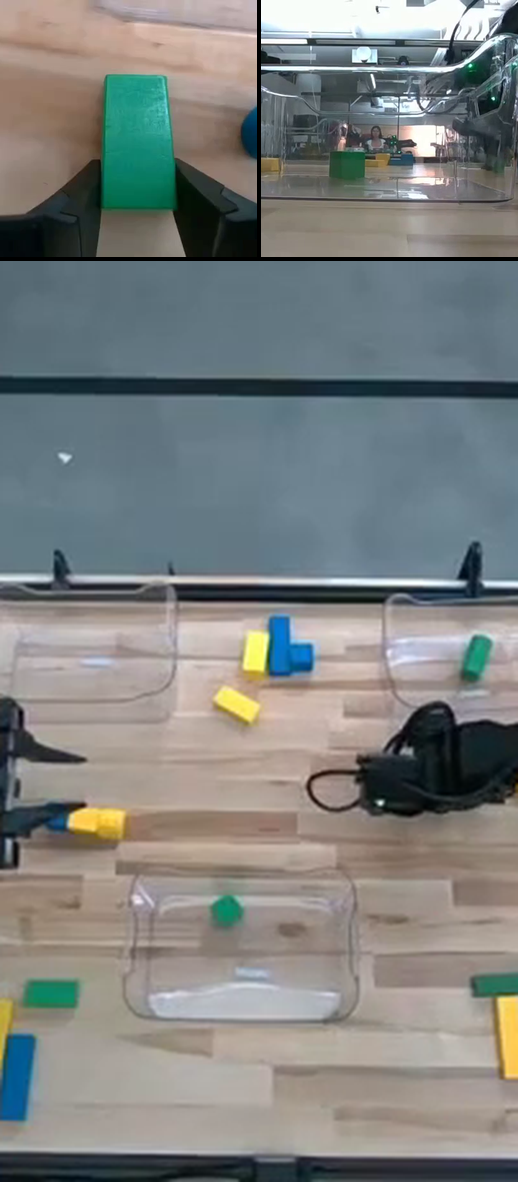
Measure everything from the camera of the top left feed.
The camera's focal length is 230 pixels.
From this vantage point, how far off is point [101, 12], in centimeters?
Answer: 12.2 centimeters
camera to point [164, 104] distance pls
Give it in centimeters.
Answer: 10.5 centimeters
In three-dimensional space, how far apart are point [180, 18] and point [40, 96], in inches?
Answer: 3.4 inches
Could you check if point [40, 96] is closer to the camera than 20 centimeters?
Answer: Yes
